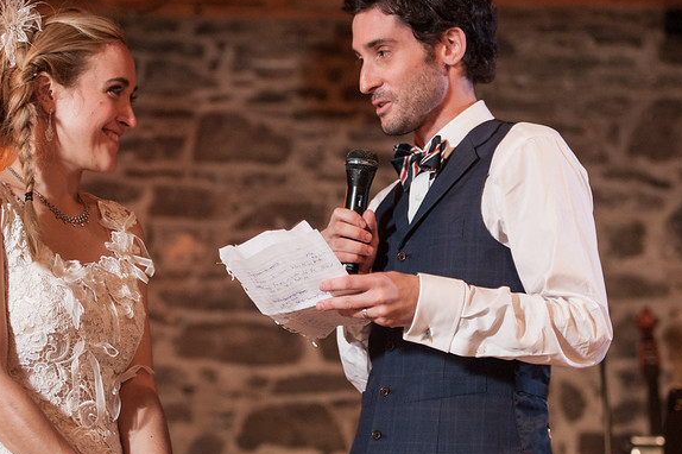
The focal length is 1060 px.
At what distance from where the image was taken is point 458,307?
5.95 feet

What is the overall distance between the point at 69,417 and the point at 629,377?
3507mm

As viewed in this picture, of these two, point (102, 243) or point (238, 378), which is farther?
point (238, 378)

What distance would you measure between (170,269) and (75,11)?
2.93 metres

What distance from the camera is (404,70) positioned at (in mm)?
2192

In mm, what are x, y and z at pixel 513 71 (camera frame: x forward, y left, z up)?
(5101, -841, 755)

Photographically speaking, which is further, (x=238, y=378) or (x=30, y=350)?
(x=238, y=378)

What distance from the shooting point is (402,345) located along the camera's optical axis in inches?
79.5

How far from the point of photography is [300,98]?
514cm

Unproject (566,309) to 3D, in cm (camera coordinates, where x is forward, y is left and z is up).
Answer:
(184, -39, -14)

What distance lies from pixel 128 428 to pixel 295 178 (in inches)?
120

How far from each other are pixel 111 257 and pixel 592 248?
95cm

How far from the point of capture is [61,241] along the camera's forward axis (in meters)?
2.06

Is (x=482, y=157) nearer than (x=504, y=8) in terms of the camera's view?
Yes

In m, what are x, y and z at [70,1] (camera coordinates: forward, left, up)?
(5.03, 1.27, 1.06)

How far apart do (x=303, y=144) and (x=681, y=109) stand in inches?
72.9

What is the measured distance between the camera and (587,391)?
16.1 ft

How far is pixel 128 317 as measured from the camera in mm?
2100

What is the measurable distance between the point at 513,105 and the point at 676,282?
115cm

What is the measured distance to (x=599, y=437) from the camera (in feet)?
16.1

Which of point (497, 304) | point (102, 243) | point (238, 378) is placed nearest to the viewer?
point (497, 304)

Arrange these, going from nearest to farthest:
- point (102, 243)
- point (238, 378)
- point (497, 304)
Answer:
point (497, 304), point (102, 243), point (238, 378)

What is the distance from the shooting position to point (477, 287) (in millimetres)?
1911
